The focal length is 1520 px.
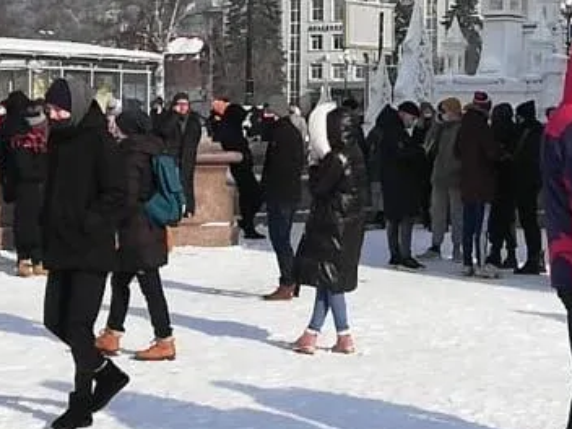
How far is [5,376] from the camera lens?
8.57 meters

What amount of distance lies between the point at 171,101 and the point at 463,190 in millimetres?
3182

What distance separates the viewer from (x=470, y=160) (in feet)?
46.0

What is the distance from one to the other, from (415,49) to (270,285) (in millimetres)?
29324

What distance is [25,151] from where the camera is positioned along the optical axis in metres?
12.4

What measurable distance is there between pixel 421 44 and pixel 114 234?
39.7 meters

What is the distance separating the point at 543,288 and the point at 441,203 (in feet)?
8.03

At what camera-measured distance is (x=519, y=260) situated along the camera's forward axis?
53.7 feet

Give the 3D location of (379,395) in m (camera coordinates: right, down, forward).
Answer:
(0.49, 0.96, 8.01)

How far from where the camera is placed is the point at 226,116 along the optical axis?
17122 mm

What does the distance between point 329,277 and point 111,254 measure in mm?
2217

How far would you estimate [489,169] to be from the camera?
46.1 feet

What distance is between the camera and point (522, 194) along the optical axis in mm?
14509

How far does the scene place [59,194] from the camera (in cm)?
734

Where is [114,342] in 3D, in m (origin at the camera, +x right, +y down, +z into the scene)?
(-1.01, 0.75, 9.05)

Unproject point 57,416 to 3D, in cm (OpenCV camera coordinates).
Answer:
(-109, 97, 735)

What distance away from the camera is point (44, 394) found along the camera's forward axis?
805 centimetres
